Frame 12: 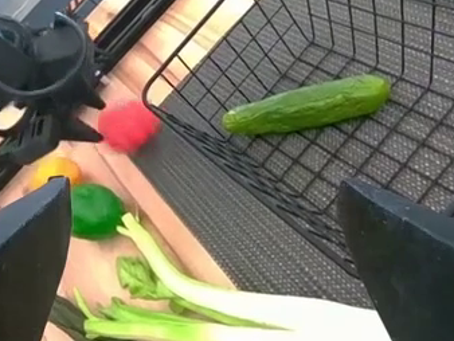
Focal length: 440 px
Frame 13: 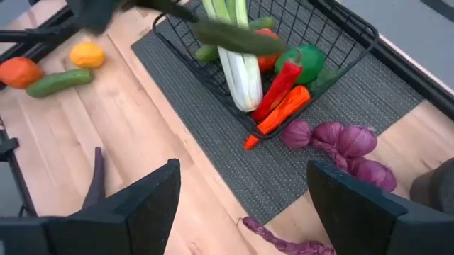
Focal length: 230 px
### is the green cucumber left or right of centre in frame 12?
right

